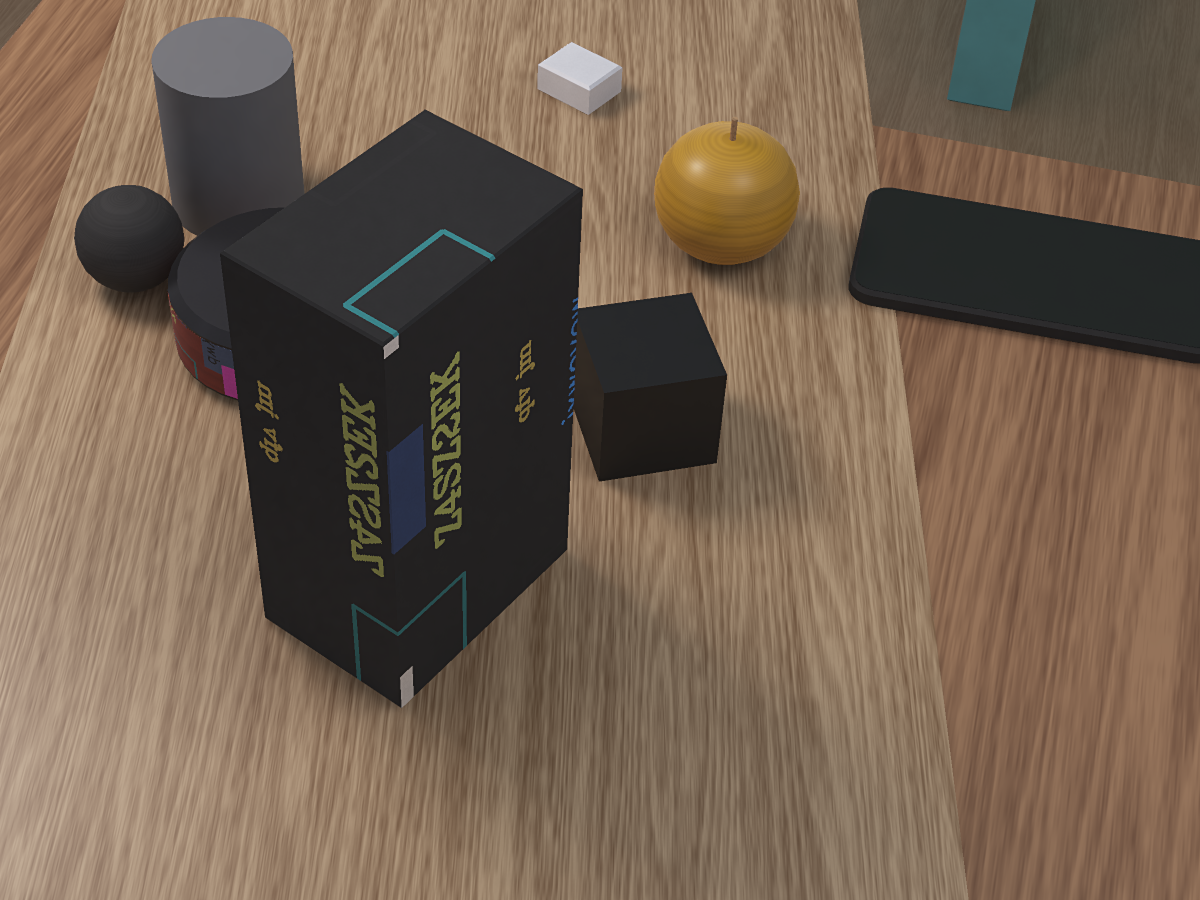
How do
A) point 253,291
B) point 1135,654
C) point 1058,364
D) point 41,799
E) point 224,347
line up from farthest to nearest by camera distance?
point 1058,364, point 224,347, point 1135,654, point 41,799, point 253,291

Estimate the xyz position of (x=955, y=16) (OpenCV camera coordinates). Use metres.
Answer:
(0.410, -0.501, 2.301)

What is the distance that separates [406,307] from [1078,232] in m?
0.39

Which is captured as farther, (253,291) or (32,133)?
(32,133)

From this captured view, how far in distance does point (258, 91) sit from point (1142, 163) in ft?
5.00

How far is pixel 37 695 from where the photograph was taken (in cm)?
66.4

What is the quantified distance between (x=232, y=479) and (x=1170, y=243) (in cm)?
40.3

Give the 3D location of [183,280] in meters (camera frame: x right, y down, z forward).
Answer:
(-0.159, -0.065, 0.760)

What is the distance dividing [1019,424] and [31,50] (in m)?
0.48

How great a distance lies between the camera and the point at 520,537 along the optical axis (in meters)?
0.68

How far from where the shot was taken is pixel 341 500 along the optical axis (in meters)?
0.61

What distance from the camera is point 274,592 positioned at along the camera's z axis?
67.5cm

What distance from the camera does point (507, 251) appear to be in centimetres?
58.0

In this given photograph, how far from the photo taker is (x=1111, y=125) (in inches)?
85.24

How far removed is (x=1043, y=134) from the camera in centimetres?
214.8

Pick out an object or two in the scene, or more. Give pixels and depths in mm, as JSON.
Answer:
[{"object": "cylinder", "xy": [227, 119], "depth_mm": 786}, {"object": "block", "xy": [648, 386], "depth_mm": 713}]

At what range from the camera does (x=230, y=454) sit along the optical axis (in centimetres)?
74.5

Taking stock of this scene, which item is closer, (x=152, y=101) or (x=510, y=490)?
(x=510, y=490)
